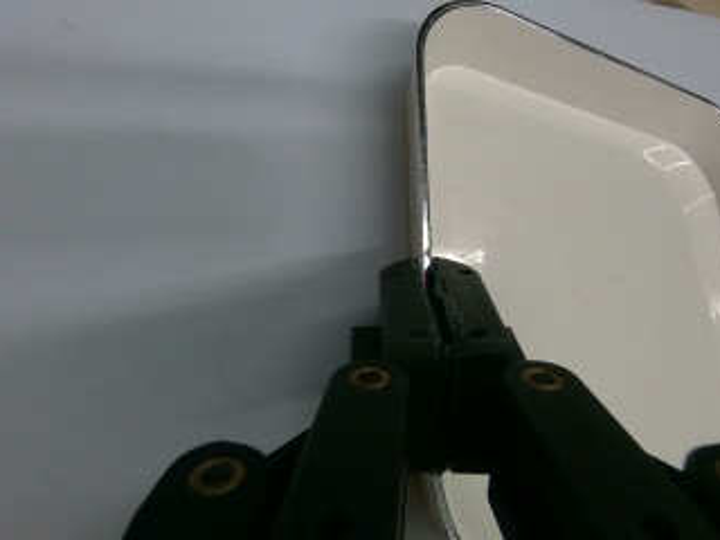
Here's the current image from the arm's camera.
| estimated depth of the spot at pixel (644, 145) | 0.192 meters. |
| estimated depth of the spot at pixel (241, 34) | 0.133 meters. |
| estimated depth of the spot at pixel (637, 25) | 0.218 meters. |
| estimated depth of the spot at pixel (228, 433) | 0.103 meters. |
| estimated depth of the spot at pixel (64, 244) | 0.102 meters. |
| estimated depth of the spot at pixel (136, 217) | 0.109 meters. |
